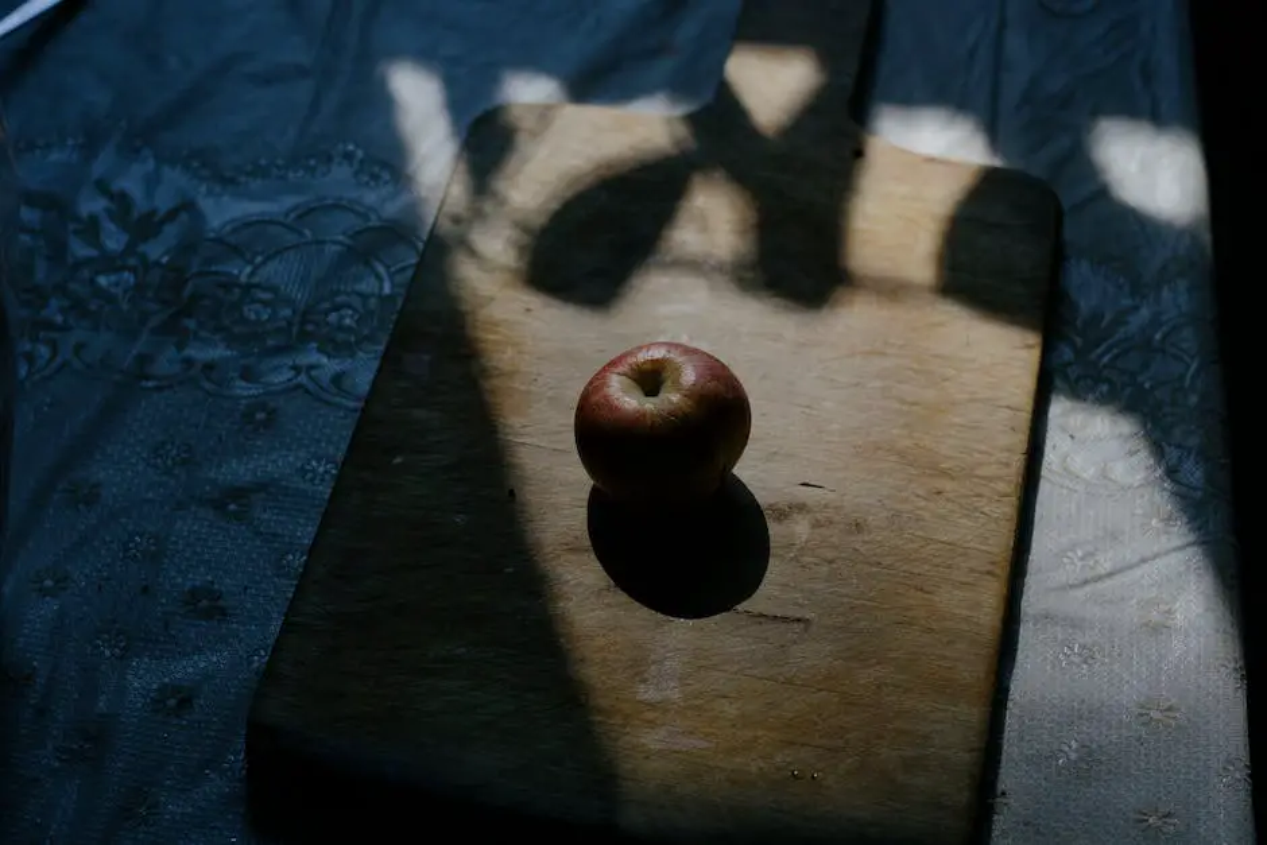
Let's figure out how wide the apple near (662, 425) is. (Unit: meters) 0.073 m
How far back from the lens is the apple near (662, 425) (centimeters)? It's about 101.8 cm away.
